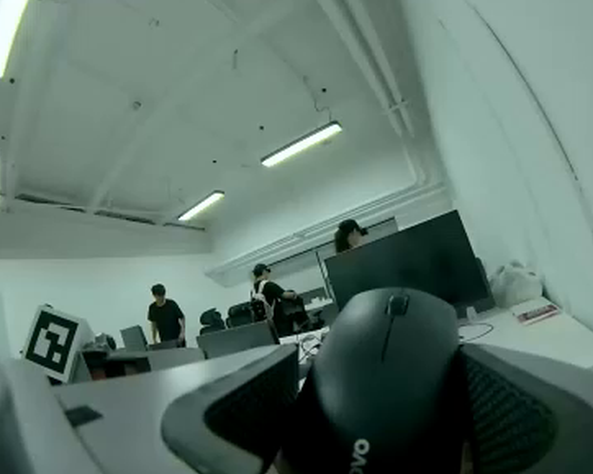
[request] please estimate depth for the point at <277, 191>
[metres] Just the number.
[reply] 4.58
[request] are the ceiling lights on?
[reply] Yes, they're lit.
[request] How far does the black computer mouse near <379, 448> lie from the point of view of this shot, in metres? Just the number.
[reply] 0.07
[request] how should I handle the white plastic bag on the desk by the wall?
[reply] Pinch a fold gently; it's thin and may tear.
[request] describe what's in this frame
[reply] A gripper holds a dark mouse above a white desk in an office with monitors, a black-and-white square marker and a few people in the background.
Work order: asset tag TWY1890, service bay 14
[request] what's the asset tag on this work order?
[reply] TWY1890
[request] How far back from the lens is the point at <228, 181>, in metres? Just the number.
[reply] 4.58
